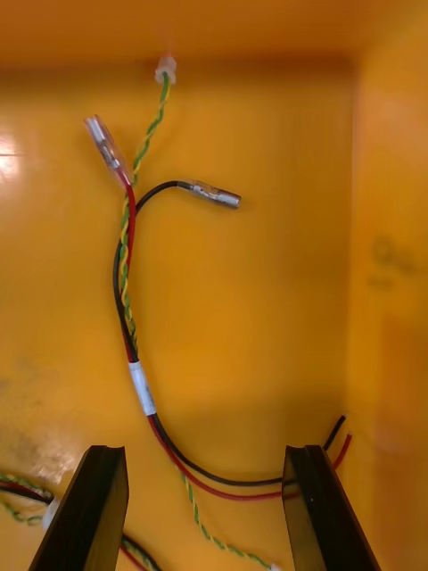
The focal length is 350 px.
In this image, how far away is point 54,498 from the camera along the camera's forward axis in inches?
5.61

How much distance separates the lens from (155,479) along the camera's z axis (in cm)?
14.5

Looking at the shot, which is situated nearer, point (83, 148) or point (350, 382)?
point (83, 148)

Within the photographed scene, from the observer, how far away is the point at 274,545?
15.7 cm

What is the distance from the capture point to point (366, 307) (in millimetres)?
125

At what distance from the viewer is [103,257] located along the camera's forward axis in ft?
0.409

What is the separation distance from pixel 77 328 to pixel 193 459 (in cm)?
7.2

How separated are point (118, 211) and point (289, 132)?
0.065m

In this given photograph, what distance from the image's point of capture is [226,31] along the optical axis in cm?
9.8

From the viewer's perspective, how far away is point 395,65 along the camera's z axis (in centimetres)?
10.0

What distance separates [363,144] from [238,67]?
49mm

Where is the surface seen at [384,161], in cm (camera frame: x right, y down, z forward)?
(5.6, -3.9, 10.9)

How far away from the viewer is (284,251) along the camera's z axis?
129mm

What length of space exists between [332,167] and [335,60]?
3.4cm

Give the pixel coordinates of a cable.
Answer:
[124,294]

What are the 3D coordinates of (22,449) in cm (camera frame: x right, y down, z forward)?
(-7.3, 6.5, 13.8)

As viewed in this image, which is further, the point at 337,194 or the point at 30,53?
the point at 337,194
